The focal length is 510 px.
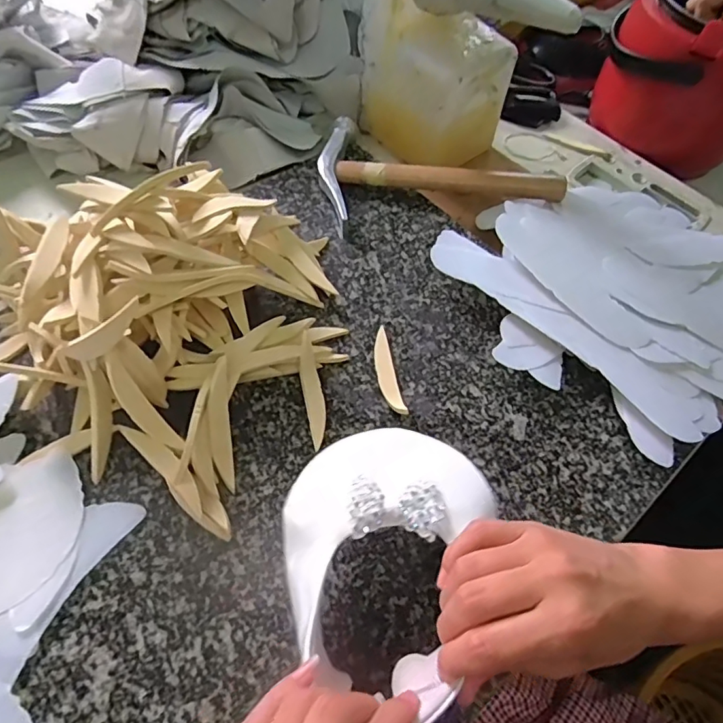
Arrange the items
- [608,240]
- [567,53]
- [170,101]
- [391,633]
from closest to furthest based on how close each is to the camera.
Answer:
[391,633]
[608,240]
[170,101]
[567,53]

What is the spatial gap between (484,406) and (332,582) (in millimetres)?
170

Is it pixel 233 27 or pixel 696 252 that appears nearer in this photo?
pixel 696 252

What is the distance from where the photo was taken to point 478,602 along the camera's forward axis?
233 millimetres

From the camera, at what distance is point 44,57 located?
584 mm

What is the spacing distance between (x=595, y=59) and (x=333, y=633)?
735 mm

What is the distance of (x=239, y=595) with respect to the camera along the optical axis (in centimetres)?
32.4

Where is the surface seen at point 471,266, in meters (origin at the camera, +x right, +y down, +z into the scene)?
(0.094, -0.080, 0.433)

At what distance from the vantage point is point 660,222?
0.511 meters

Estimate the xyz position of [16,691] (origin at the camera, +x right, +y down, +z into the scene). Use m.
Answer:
(-0.191, 0.184, 0.296)

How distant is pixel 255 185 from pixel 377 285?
17.4 cm

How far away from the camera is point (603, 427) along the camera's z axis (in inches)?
15.13

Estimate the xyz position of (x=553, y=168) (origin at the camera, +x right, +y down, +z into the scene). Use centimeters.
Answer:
(22.0, -21.8, 57.8)

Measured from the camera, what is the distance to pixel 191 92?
0.567m

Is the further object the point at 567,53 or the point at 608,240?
the point at 567,53

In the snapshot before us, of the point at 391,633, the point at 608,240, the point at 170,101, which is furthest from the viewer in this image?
the point at 170,101

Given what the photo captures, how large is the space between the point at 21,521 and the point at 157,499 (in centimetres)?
7.9

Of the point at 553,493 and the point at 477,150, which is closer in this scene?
the point at 553,493

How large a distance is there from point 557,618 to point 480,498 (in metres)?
0.095

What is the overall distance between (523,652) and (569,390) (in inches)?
9.04

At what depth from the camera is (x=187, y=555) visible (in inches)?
13.28

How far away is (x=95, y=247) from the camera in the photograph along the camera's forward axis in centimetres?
35.5

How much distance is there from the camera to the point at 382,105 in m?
0.537
